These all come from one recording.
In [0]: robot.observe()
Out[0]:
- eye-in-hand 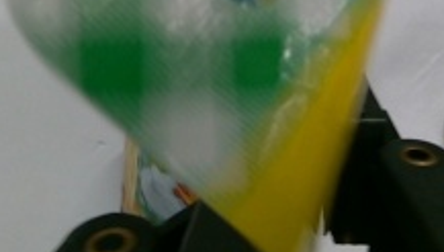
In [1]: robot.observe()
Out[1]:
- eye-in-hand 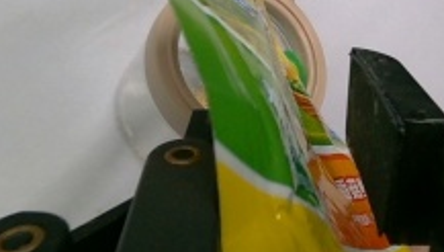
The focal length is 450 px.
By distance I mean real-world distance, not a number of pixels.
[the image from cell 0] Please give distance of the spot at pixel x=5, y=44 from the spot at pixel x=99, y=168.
About 3.3 inches.

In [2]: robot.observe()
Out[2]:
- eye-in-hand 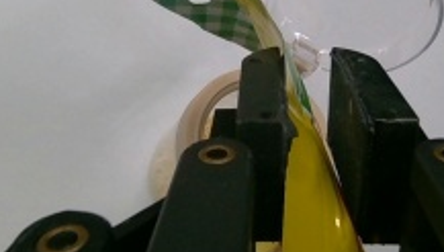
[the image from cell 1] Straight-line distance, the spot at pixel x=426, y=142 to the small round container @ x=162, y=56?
Somewhere around 4.7 inches.

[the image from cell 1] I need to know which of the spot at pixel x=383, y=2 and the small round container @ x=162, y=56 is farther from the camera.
It's the spot at pixel x=383, y=2.

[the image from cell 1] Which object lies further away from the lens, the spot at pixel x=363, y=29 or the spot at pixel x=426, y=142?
The spot at pixel x=363, y=29 is further.

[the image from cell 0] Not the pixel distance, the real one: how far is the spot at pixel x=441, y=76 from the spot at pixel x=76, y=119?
Roughly 8.7 inches.

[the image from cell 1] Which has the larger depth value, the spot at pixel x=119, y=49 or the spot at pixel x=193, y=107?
The spot at pixel x=119, y=49.

